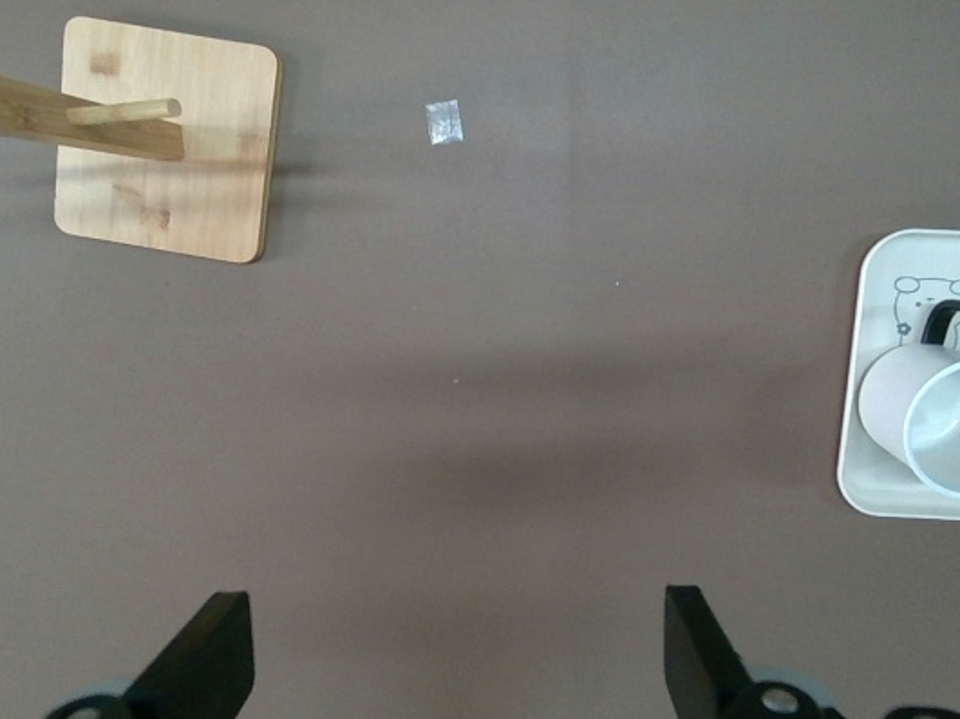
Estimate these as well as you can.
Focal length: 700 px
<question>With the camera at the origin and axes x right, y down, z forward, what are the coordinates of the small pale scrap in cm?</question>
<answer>-4.4, -15.6, 51.6</answer>
